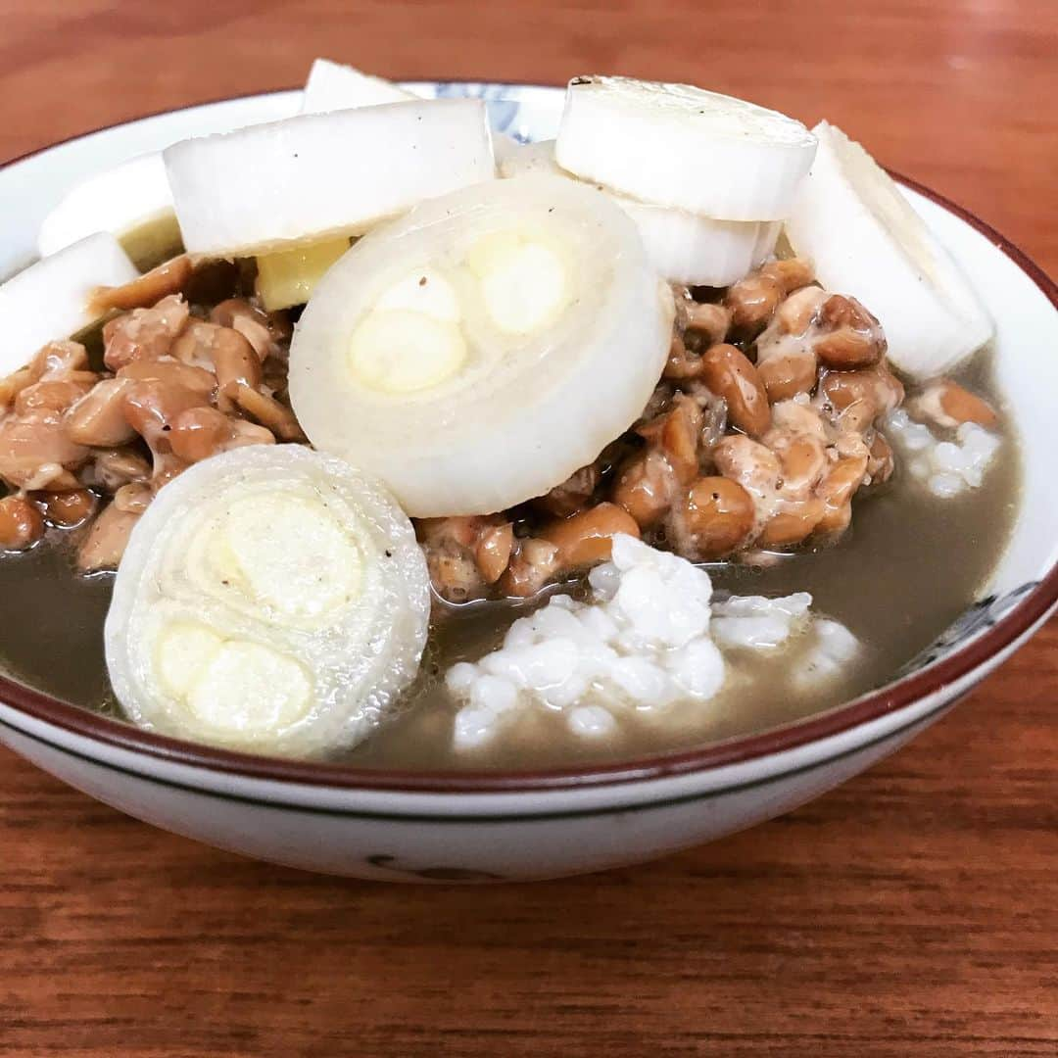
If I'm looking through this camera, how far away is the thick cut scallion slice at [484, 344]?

about 16.0 centimetres

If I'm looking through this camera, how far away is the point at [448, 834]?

about 13.4 centimetres

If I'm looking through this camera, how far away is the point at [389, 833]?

about 13.4 centimetres

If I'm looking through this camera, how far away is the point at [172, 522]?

about 15.6 centimetres

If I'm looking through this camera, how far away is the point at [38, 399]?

about 17.7 centimetres

